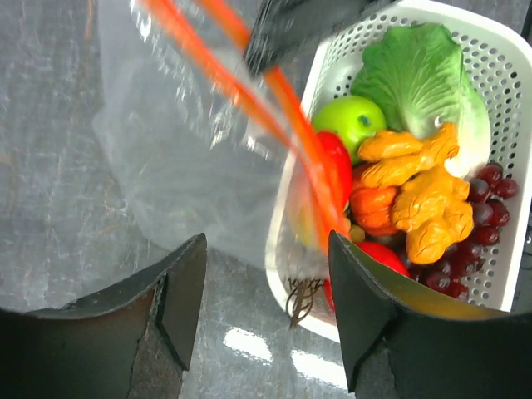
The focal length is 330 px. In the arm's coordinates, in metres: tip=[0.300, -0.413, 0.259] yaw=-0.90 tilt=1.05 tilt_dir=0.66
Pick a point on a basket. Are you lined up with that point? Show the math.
Basket: pixel (497, 56)
Going straight down, the gripper lands at: (267, 248)
Gap right in the picture: about 0.257 m
Gap up in the picture: about 0.211 m
Picture right, in the arm's axes = (cos(yaw), sin(yaw)) = (cos(-0.90), sin(-0.90)) = (0.622, -0.783)
Picture up, in the arm's axes = (-sin(yaw), cos(yaw)) = (0.783, 0.622)
Move = gap right * picture right + gap up * picture up = 0.257 * (0.622, -0.783) + 0.211 * (0.783, 0.622) = (0.325, -0.070) m
New position = tip + move = (0.300, -0.413) + (0.325, -0.070) = (0.625, -0.483) m
Length of the move = sqrt(0.325^2 + (-0.070)^2) = 0.332 m
Lined up (within 0.02 m)? 0.332 >= 0.02, so no
